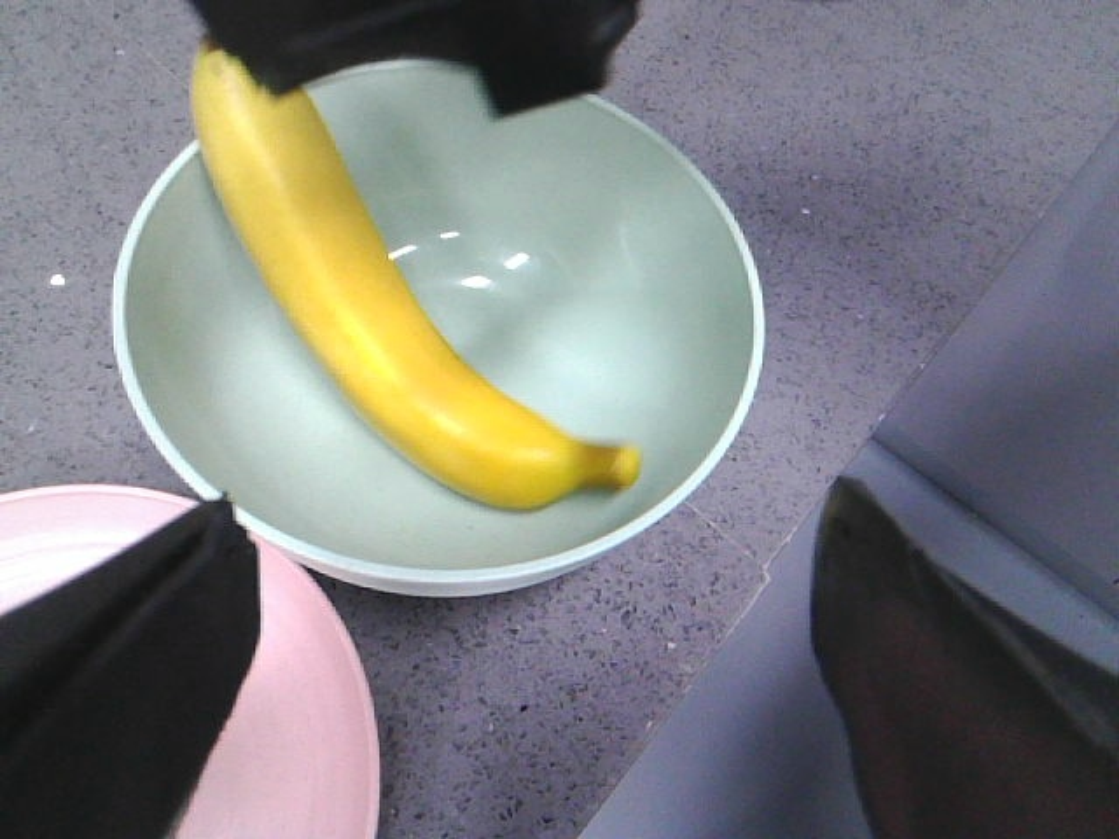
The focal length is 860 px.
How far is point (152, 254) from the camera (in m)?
0.264
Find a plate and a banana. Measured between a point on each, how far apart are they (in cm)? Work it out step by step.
Plate: pixel (292, 768), depth ≈ 26.4 cm
Banana: pixel (289, 196), depth ≈ 27.0 cm
Gap in the image plane ≈ 17.6 cm
Depth gap = 27.0 - 26.4 = 0.6 cm
Straight-line distance = √(gap in the image plane² + depth gap²) = √(17.6² + 0.6²) = 17.6 cm
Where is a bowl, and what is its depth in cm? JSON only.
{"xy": [565, 245], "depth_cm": 35.2}
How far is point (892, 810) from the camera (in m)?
0.086
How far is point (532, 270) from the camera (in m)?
0.361
